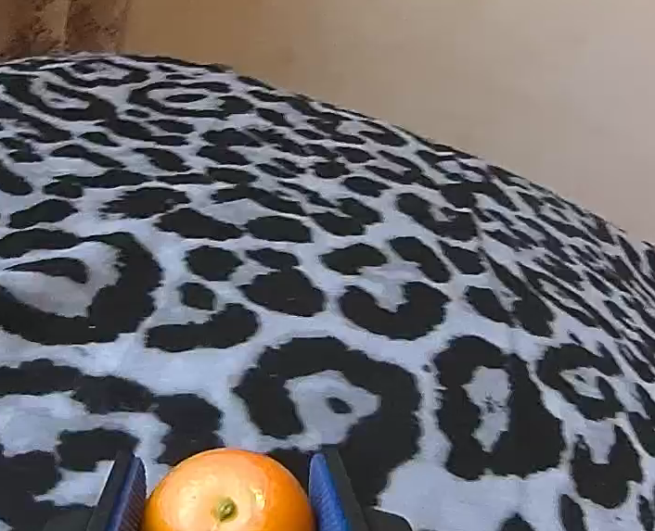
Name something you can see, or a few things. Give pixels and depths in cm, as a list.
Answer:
- bed (139, 284): 21.2 cm

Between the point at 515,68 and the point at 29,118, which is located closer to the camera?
the point at 29,118

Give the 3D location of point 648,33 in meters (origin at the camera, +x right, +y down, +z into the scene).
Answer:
(0.669, -0.477, 0.966)

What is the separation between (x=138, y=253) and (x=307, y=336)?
0.077 meters

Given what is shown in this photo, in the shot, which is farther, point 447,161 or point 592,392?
point 447,161

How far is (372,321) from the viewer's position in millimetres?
242

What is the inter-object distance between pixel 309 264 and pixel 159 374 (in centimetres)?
9.8

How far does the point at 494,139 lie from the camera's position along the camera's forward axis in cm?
111.9

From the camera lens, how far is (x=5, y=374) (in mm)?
158

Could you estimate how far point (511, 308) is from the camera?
296 mm

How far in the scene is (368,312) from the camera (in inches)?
9.67

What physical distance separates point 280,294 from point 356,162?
167mm

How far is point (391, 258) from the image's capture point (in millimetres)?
290

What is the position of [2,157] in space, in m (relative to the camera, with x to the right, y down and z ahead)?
(-0.155, -0.057, 0.243)

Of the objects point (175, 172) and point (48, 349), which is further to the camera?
point (175, 172)

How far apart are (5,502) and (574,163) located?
119.2cm

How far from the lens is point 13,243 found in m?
0.200

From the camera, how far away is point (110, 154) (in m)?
0.287
